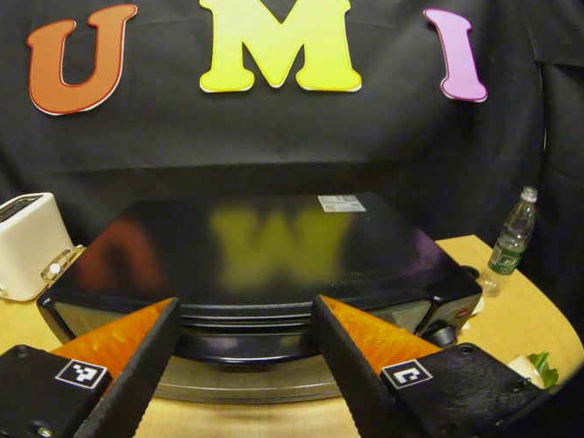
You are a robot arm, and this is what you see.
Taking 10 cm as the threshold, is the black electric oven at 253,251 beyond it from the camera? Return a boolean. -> True
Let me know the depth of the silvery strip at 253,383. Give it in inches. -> 6.5 in
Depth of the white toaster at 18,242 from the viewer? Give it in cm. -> 26.1 cm
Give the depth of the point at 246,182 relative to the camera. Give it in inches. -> 20.2 in
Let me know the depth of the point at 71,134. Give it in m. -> 0.407 m
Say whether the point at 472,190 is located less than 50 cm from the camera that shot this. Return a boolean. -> False
